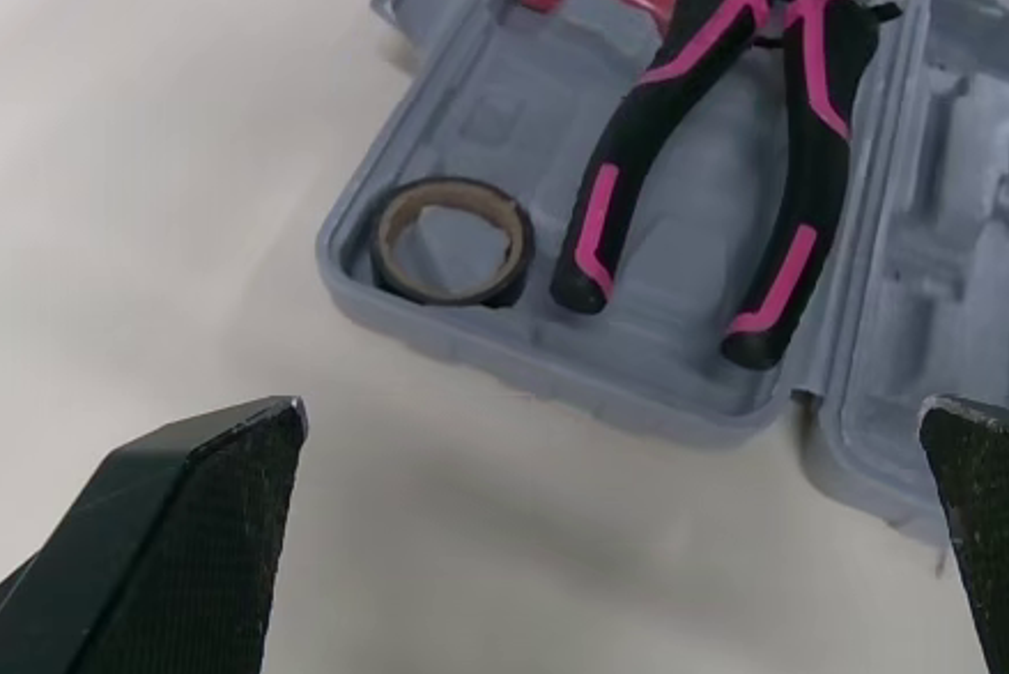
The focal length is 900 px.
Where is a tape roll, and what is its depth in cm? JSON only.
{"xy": [467, 196], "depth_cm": 24.3}
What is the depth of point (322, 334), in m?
0.228
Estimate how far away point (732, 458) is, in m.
0.221
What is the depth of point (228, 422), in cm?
8.6
